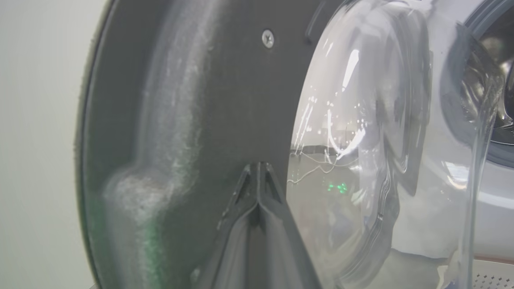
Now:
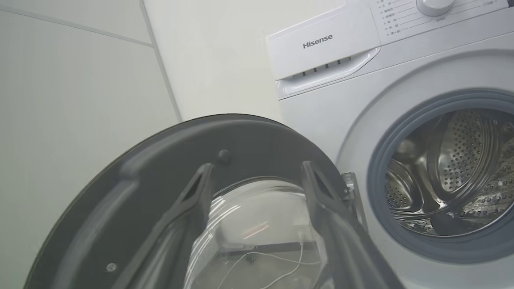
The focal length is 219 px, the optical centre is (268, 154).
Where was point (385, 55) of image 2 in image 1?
out of view
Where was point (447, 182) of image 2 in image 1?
out of view
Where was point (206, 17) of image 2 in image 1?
out of view
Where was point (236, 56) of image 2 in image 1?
out of view
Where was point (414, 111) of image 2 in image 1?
out of view
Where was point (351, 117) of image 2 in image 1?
out of view
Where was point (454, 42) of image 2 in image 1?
out of view
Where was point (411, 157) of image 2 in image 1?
[494, 59]
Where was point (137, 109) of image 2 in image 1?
out of view
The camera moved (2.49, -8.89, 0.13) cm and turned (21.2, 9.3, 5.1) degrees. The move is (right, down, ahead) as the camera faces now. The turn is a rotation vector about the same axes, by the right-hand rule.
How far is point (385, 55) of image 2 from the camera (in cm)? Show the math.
Same point in image 1: out of view, so can't triangulate
Depth by eye ≈ 38.5 cm
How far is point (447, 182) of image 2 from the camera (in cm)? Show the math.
Same point in image 1: out of view, so can't triangulate
Depth by eye ≈ 71.4 cm
